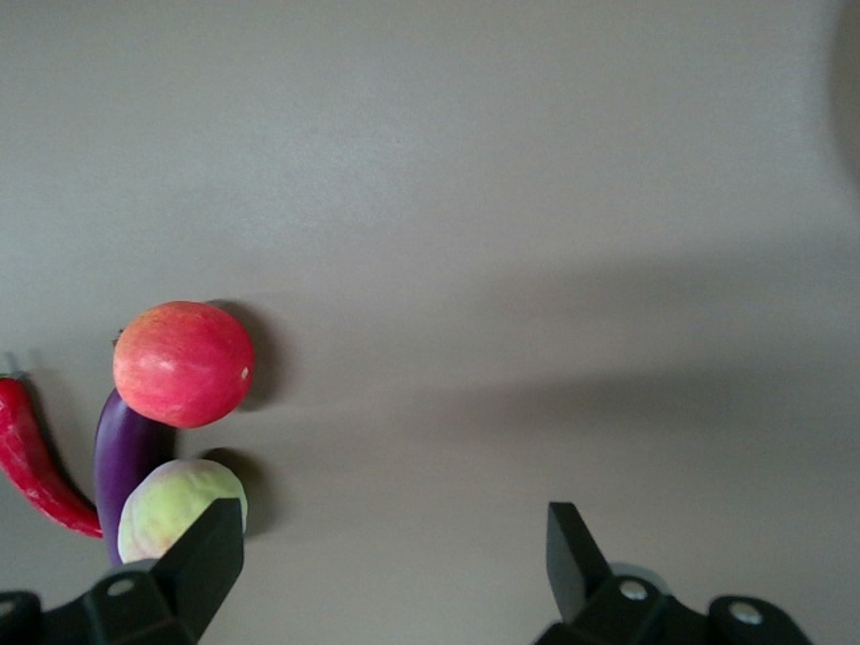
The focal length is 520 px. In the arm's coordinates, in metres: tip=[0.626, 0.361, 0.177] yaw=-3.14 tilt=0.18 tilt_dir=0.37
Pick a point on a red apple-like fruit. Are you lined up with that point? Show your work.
Red apple-like fruit: pixel (183, 356)
Going straight down, the gripper lands at: (459, 368)
Offset right in the image ≈ -0.151 m
Offset up in the image ≈ 0.019 m
Image right, in the arm's axes = (cos(yaw), sin(yaw)) = (cos(-3.14), sin(-3.14)) = (-1.000, -0.002)
Image up, in the arm's axes = (-sin(yaw), cos(yaw)) = (0.002, -1.000)
Move = offset right × image right + offset up × image up = -0.151 × (-1.000, -0.002) + 0.019 × (0.002, -1.000) = (0.151, -0.019) m
Goal = tip + move = (0.626, 0.361) + (0.151, -0.019) = (0.777, 0.342) m
Length of the move = √(0.151² + (-0.019)²) = 0.152 m
Lined up (within 0.02 m)? 0.152 ≥ 0.02, so no
